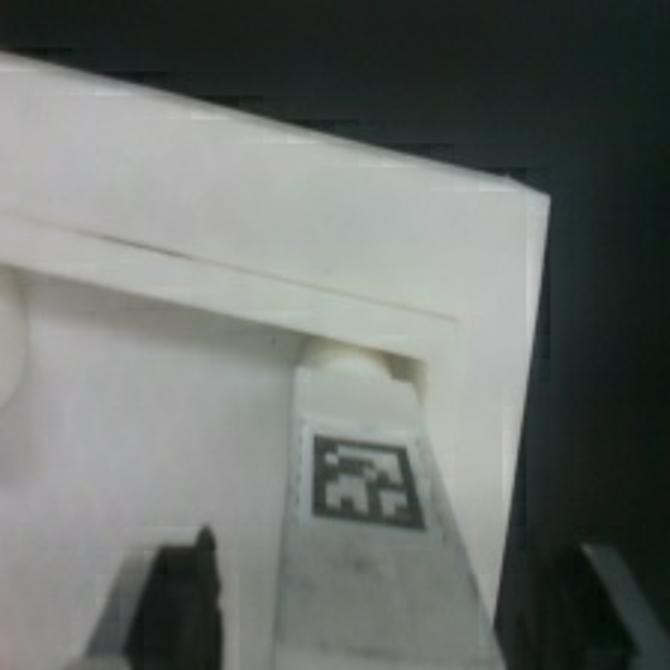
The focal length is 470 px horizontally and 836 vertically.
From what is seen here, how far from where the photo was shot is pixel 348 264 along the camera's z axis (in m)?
0.118

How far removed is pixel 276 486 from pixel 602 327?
10.9cm

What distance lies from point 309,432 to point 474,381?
0.047 metres

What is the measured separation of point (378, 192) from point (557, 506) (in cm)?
9.5

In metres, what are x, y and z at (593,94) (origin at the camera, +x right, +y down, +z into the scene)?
(0.076, -0.040, 0.141)

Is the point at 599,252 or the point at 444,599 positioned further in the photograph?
the point at 599,252

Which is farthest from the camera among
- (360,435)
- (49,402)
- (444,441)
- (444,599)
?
(49,402)

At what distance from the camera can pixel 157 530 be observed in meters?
0.156

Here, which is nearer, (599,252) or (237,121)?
(237,121)

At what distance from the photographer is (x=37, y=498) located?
153mm

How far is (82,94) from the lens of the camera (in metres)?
0.111

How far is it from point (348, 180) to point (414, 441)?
0.041 m

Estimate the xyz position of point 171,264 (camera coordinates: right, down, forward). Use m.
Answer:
(-0.042, -0.009, 0.117)

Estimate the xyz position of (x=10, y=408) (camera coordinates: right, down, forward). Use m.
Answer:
(-0.103, 0.014, 0.148)

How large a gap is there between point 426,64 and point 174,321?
3.44 inches

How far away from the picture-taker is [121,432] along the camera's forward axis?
15.1 centimetres

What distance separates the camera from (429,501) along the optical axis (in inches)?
3.09

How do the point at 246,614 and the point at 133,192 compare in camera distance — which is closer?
the point at 133,192

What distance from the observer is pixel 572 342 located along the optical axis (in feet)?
0.501

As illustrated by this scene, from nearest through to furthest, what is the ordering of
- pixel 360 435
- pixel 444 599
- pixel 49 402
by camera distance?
pixel 444 599, pixel 360 435, pixel 49 402

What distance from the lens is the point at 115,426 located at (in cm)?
15.0

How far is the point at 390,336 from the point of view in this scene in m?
0.121
